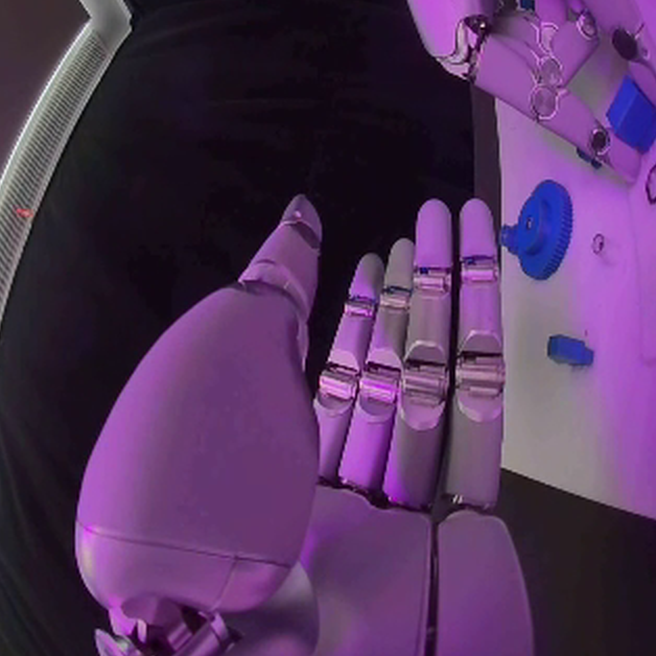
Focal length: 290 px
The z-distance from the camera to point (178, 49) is 27.6 in.
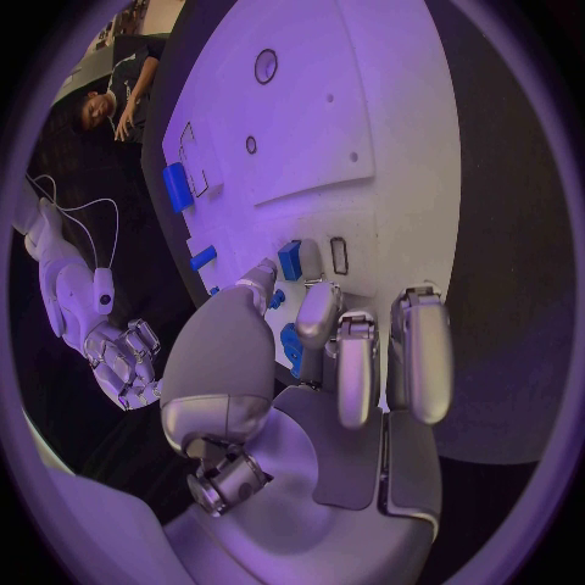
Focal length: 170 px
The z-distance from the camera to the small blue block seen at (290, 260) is 4.9 in.
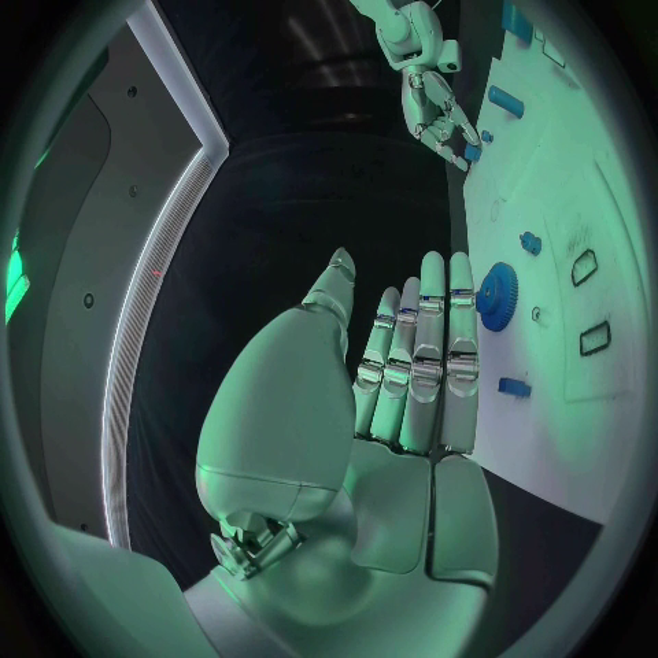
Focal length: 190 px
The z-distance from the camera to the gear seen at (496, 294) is 5.8 in.
